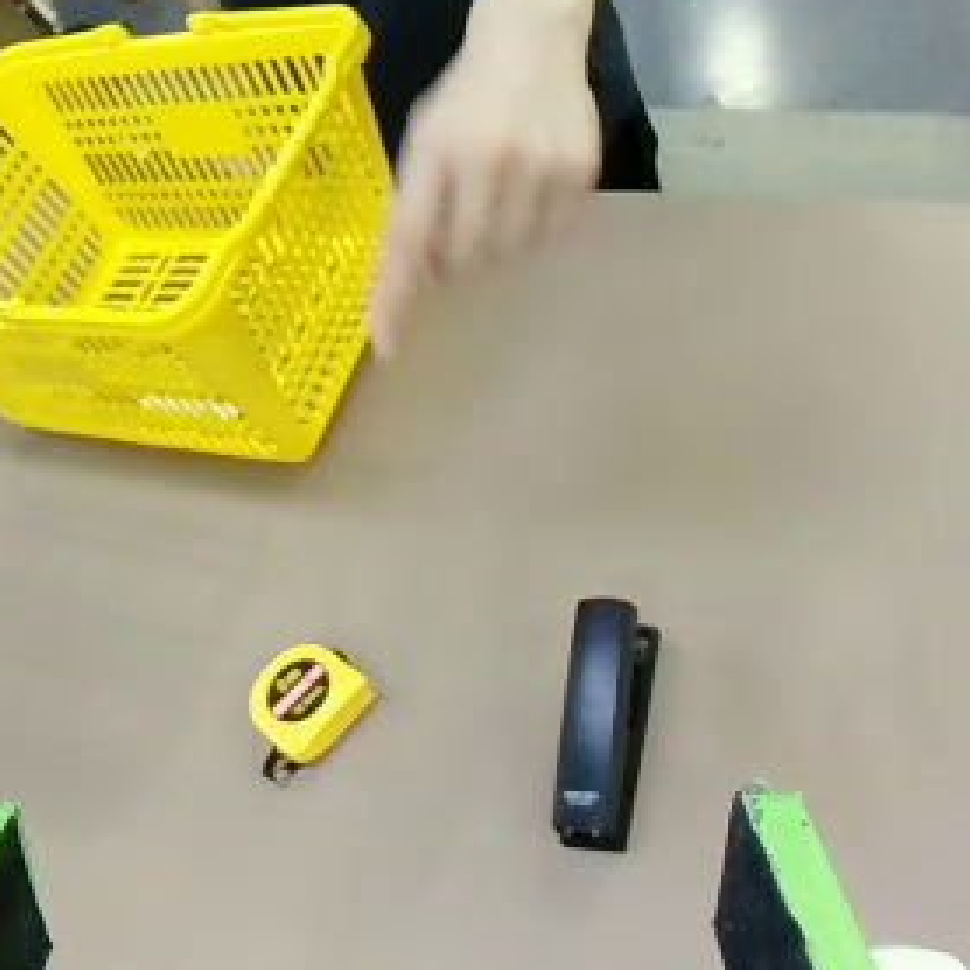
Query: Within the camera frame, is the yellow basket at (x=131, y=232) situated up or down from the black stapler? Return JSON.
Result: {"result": "up"}
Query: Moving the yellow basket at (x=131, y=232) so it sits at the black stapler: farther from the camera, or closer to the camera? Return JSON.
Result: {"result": "closer"}
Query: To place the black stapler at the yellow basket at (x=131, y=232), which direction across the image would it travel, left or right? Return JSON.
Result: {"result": "left"}
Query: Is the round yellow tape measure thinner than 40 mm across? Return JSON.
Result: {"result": false}
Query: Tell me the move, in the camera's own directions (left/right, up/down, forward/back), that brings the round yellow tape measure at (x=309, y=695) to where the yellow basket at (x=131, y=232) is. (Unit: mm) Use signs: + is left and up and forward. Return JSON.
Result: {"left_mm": 157, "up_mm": 302, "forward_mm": 323}
